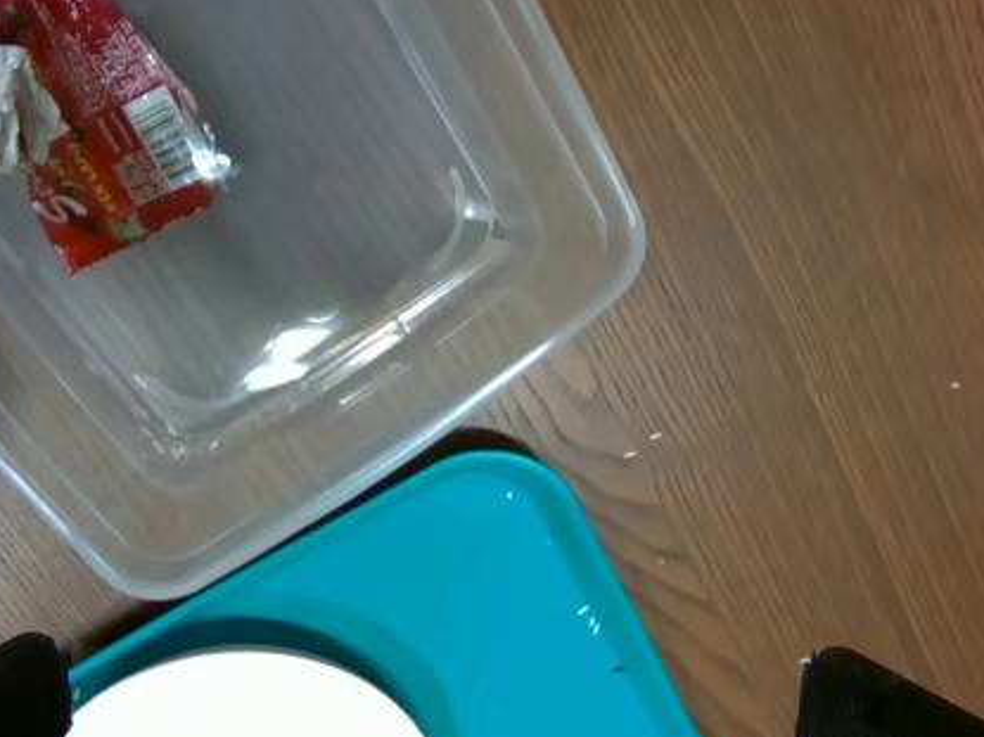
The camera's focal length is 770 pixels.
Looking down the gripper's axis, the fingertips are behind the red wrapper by 0.20 metres.
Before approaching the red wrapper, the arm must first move 0.10 metres left and 0.03 metres up.
